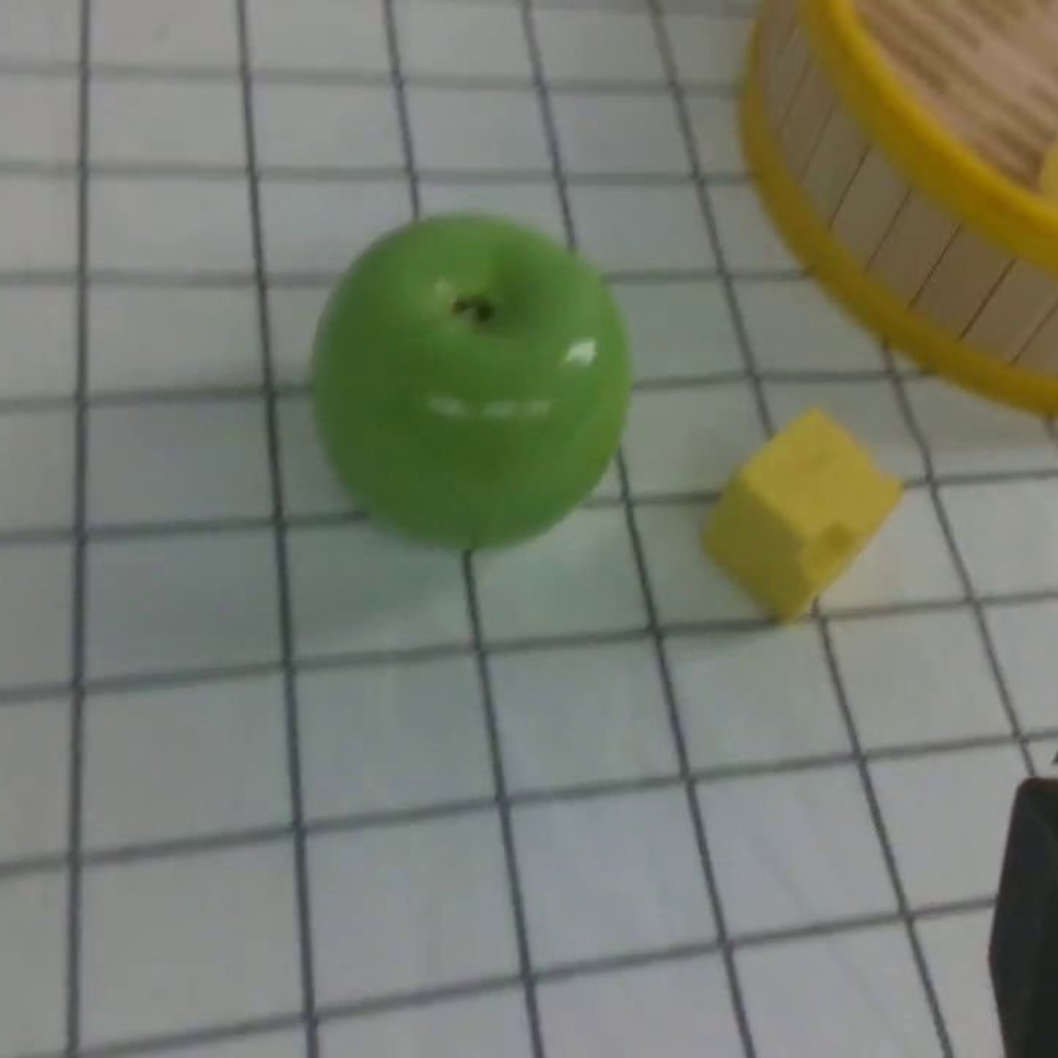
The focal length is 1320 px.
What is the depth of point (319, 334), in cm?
31.4
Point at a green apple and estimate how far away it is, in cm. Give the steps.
Pixel: (473, 372)
Edge pixels: (471, 215), (471, 547)
Size in the image = 547 - 215 = 332 px
Actual size ~ 8.0 cm
Distance from the camera = focal length * actual size / size in the image = 1320 * 8.0 / 332 = 31.8 cm
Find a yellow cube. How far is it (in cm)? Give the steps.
Pixel: (805, 501)
Edge pixels: (737, 581), (859, 444)
Size in the image = sqrt((859 - 737)**2 + (581 - 444)**2) = 183 px
Actual size ~ 4.8 cm
Distance from the camera = focal length * actual size / size in the image = 1320 * 4.8 / 183 = 34.6 cm
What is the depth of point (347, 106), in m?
0.42
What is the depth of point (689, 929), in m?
0.31
